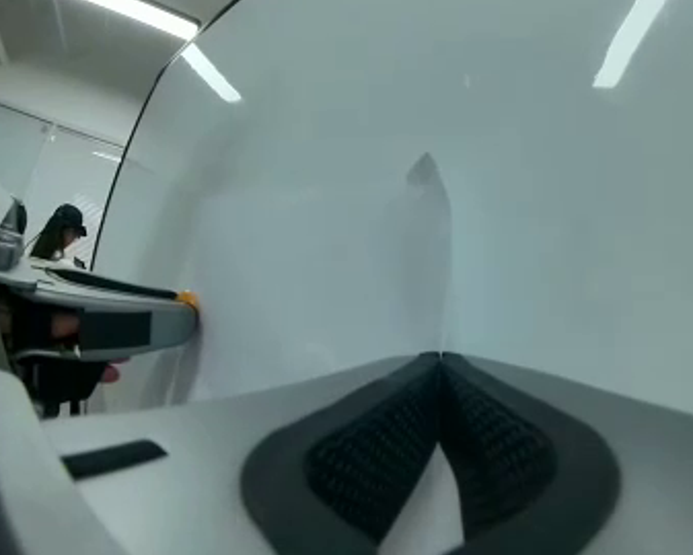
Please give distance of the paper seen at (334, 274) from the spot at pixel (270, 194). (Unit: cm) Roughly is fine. 7
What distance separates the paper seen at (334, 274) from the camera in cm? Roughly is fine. 16
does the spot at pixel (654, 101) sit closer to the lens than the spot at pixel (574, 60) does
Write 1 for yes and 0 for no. 1
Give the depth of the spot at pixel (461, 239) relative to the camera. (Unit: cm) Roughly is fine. 12
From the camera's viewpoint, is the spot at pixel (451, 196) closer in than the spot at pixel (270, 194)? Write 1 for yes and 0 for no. 1
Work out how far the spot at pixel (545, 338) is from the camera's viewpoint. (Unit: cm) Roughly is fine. 9
